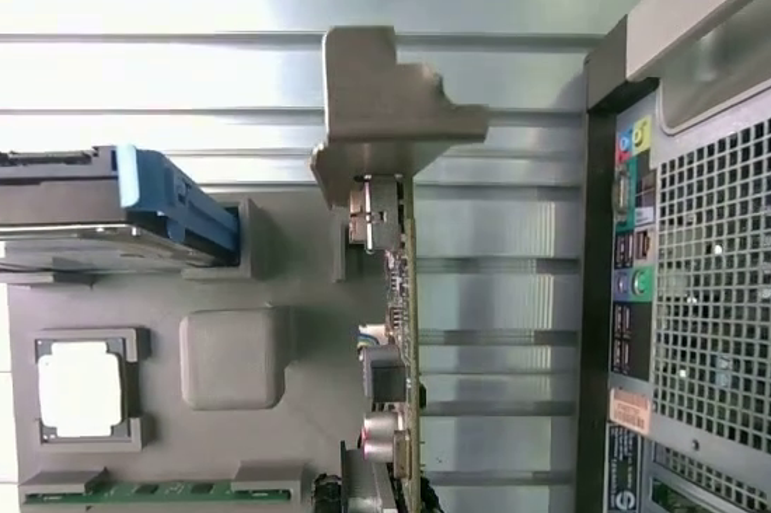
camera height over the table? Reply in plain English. It's 30 centimeters up.
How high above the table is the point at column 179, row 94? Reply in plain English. It's 0 centimeters up.
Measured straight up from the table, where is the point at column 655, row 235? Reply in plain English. Its height is 6 centimeters.
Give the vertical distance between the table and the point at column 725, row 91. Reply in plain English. Its height is 9 centimeters.
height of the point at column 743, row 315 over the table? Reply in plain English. Its height is 11 centimeters.
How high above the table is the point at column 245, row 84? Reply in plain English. It's 0 centimeters up.
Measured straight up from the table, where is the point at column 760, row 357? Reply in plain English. Its height is 12 centimeters.
